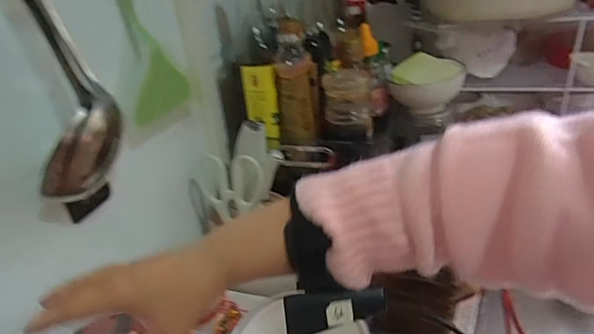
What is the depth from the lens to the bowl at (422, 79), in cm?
68.5
